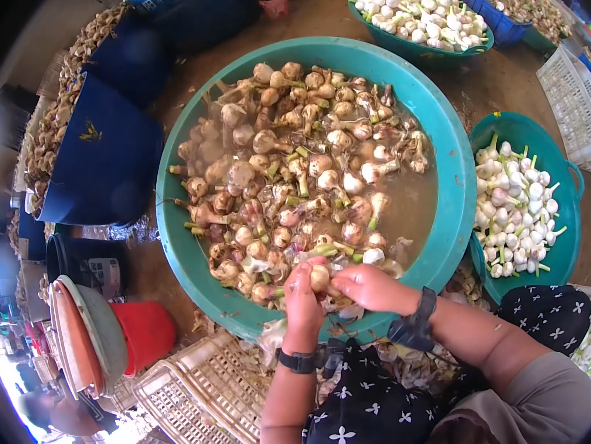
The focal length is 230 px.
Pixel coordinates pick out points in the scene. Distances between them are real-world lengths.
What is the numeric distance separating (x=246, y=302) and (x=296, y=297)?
230mm

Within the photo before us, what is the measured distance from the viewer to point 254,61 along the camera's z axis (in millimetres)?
502

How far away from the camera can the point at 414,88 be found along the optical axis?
418mm

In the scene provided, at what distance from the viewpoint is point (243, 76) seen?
54.3 cm

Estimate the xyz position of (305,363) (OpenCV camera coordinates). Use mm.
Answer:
(12, 210, 292)

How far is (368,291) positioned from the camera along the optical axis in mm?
299

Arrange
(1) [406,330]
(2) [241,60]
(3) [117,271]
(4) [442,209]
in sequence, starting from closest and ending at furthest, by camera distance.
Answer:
(1) [406,330]
(4) [442,209]
(2) [241,60]
(3) [117,271]

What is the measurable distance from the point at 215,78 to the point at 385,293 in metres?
0.642

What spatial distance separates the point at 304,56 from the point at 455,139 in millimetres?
438

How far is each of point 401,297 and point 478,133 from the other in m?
0.476

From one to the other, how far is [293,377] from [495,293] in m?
0.471

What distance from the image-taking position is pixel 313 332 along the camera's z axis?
1.043ft

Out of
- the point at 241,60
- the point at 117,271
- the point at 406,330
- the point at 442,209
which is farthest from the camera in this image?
the point at 117,271

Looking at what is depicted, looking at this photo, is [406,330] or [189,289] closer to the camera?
[406,330]

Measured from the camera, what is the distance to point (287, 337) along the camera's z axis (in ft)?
1.038

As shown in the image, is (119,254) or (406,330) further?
(119,254)

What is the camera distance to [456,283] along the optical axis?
0.463 m

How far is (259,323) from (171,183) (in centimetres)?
40.9

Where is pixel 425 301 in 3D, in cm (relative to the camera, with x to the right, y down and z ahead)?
(17.7, 10.9, 26.2)

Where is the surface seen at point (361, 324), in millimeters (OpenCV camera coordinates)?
(126, 197, 393)

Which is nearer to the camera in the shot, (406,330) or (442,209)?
(406,330)

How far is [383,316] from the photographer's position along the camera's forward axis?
0.378 metres

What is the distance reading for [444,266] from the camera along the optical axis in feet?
1.155
